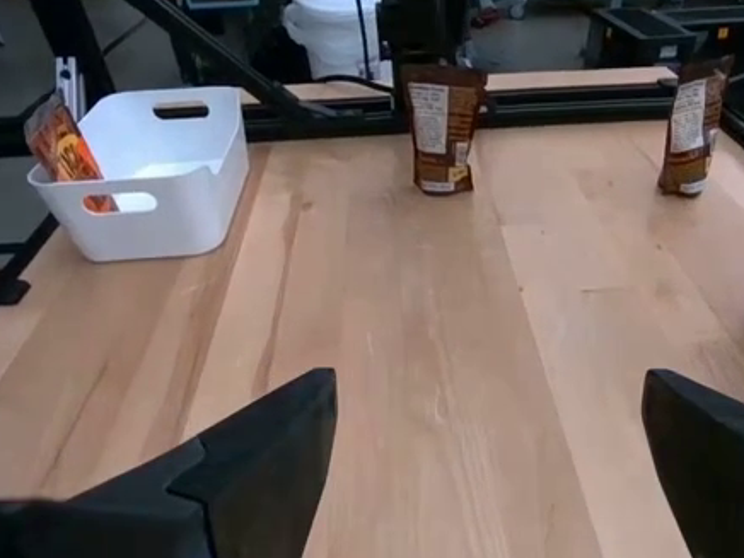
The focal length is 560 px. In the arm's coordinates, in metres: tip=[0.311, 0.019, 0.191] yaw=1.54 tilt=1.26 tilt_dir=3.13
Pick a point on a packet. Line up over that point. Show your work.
Packet: at (444, 87)
Where the gripper would land: below the picture
Error right in the picture: about -0.011 m
Error up in the picture: about 0.421 m
Picture right, in the arm's axes = (cos(yaw), sin(yaw)) = (cos(1.54), sin(1.54)) = (0.031, 1.000)
Picture up, in the arm's axes = (-sin(yaw), cos(yaw)) = (-1.000, 0.031)
Move = error right * picture right + error up * picture up = -0.011 * (0.031, 1.000) + 0.421 * (-1.000, 0.031) = (-0.421, 0.002) m
Target = tip + move = (0.311, 0.019) + (-0.421, 0.002) = (-0.110, 0.021) m
Distance to move = sqrt((-0.421)^2 + 0.002^2) = 0.421 m
Already lined up (within 0.02 m)? 0.421 >= 0.02, so no
